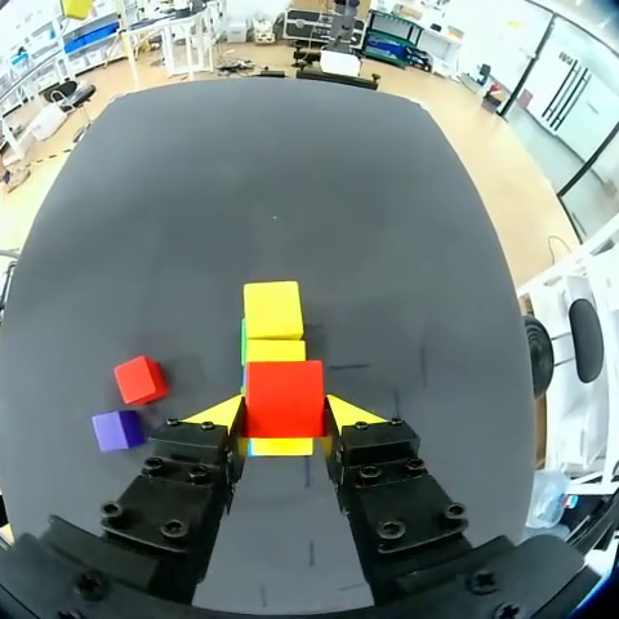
width (the held red cube) (inches) = 1.2
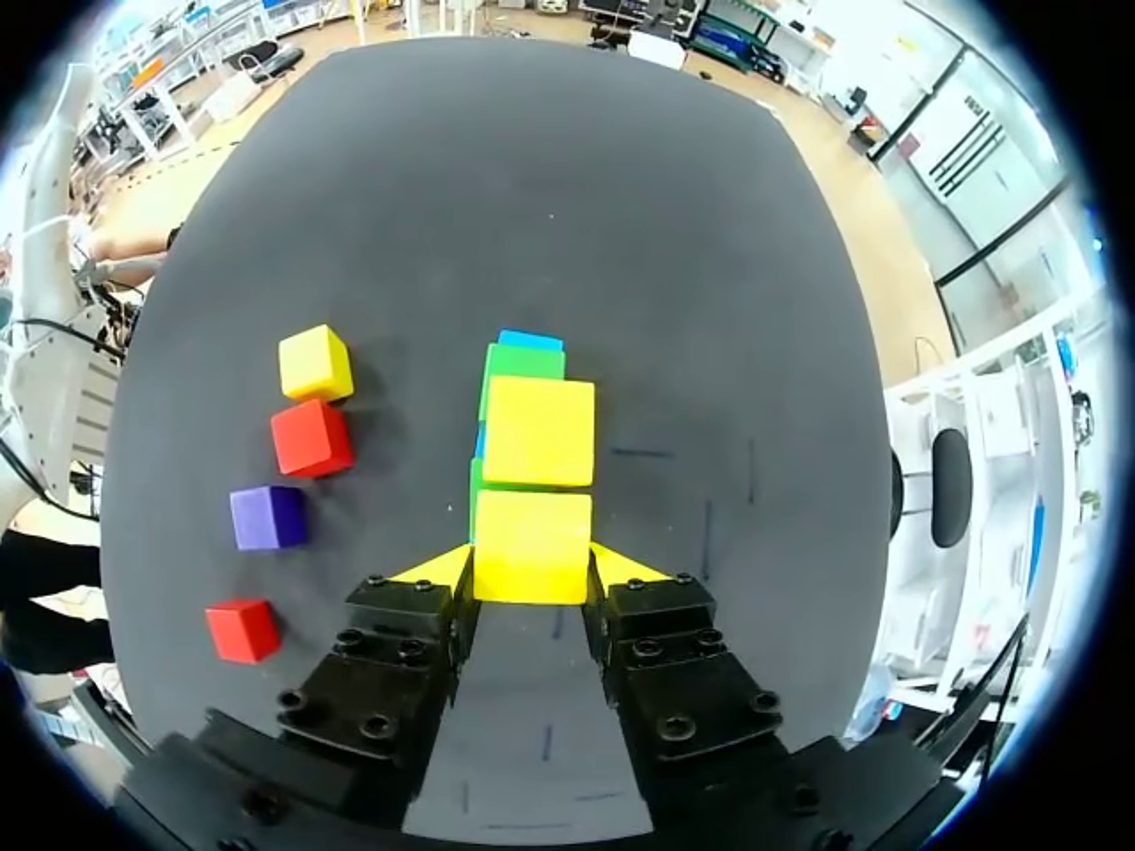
width (the yellow cube) (inches) = 1.2
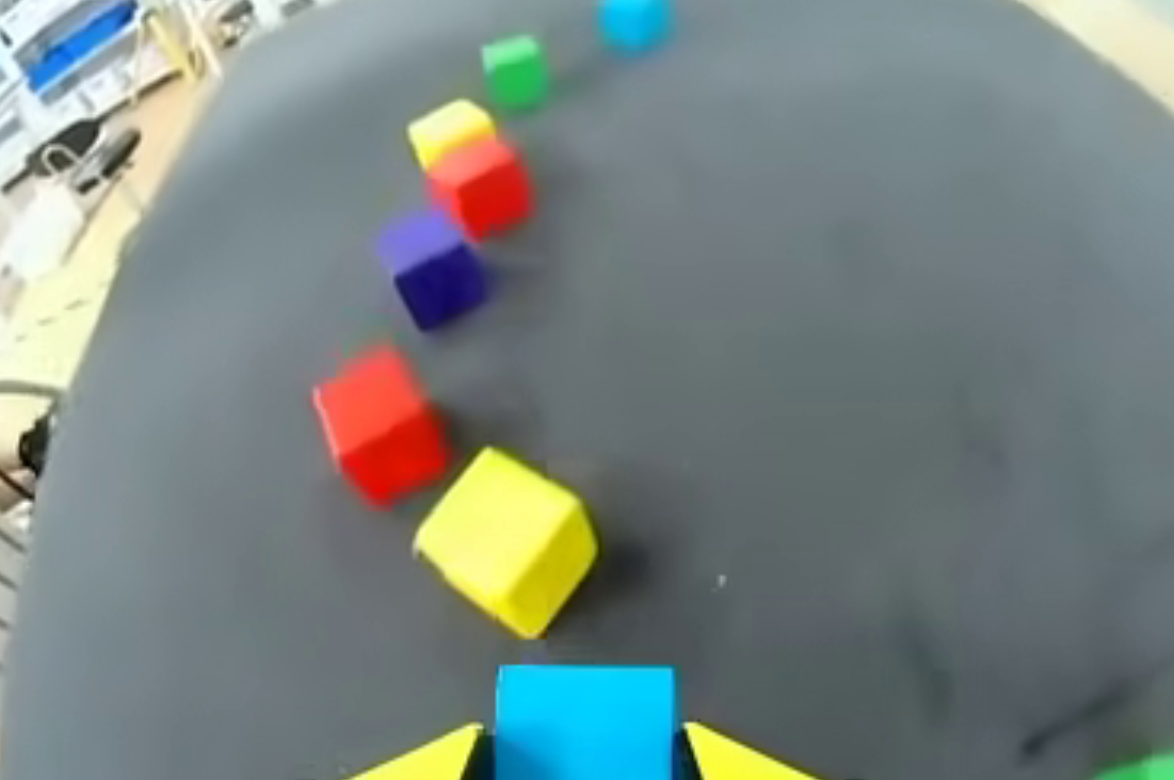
width (the purple cube at (433,266)) (inches) = 1.2
